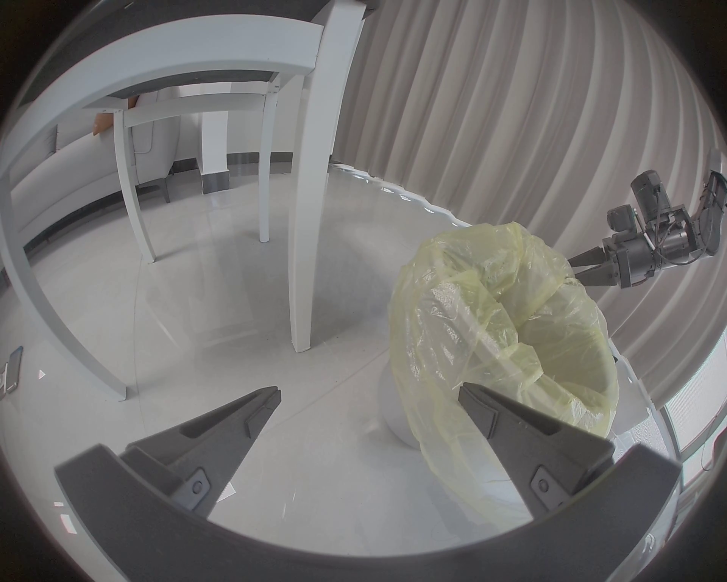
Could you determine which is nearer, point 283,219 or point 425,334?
point 425,334

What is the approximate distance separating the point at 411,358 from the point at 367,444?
20.4 centimetres

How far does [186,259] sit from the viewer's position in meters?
0.397

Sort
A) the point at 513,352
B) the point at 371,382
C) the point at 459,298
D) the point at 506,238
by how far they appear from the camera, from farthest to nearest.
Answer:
the point at 371,382 > the point at 506,238 > the point at 459,298 > the point at 513,352

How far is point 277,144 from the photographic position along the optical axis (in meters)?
1.361

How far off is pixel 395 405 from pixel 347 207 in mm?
851

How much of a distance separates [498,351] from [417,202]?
4.755ft

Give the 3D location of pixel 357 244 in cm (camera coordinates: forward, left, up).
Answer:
(63.0, 2.6, 15.5)

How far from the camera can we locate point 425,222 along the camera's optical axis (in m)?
0.999

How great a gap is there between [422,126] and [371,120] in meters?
0.505

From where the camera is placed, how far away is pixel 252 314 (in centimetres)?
34.4

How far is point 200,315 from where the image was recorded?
1.009 feet

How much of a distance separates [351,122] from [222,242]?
179.3cm

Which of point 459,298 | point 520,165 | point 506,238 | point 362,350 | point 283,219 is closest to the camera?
point 459,298

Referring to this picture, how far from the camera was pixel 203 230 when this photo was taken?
1.656 feet

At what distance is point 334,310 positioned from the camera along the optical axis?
1.313 ft

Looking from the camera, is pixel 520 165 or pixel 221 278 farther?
pixel 520 165

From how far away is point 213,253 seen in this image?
0.438 m

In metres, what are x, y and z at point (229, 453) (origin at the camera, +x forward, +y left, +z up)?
(0.050, 0.050, -0.059)

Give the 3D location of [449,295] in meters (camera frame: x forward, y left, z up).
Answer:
(0.107, -0.048, -0.002)

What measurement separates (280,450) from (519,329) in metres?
0.349

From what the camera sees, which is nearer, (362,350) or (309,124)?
(309,124)

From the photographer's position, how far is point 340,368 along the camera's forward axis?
312 millimetres
